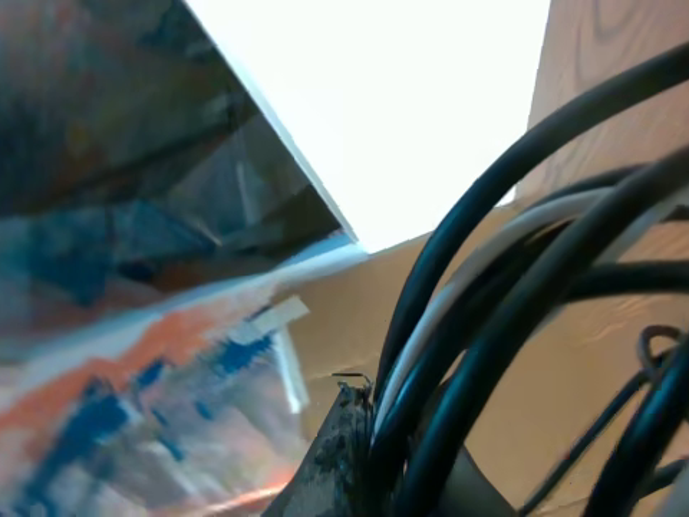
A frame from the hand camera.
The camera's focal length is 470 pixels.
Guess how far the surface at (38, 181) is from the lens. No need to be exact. 1.45 m.
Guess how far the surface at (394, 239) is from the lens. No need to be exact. 1.07 m.
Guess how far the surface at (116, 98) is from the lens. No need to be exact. 1.47 m.
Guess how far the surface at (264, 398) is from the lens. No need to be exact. 1.05 m.
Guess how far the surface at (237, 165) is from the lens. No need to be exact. 1.27 m.
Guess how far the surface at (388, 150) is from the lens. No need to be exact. 0.74 m.
